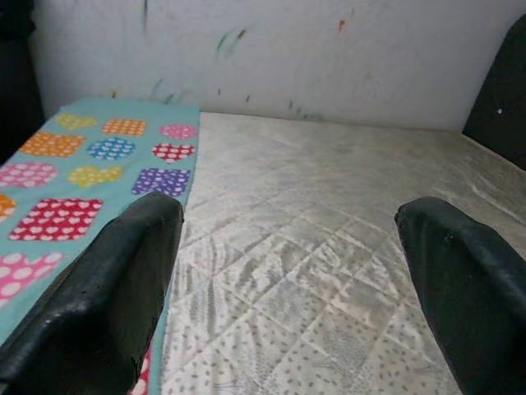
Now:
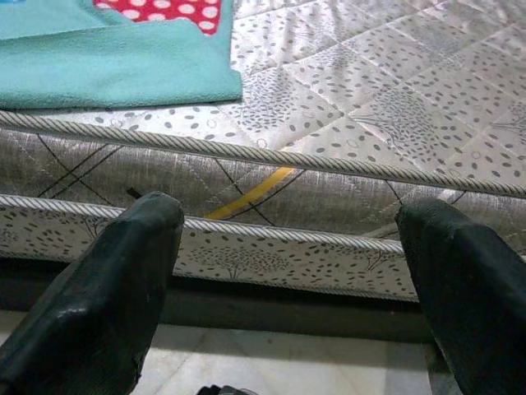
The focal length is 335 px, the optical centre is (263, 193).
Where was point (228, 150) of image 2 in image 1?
out of view
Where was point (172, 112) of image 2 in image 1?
out of view
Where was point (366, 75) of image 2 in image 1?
out of view
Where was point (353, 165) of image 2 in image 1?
out of view
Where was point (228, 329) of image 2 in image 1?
out of view
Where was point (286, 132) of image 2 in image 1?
out of view
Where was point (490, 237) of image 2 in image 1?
on the gripper
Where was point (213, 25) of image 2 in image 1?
out of view
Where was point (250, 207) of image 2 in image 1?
out of view
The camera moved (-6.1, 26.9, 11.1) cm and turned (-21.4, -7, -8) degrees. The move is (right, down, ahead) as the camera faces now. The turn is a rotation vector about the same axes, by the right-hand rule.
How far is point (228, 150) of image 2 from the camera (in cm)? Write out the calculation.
In image 1: out of view, so can't triangulate
Depth ≈ 27.7 cm
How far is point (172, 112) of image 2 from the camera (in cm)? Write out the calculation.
In image 1: out of view, so can't triangulate
Depth ≈ 29.4 cm
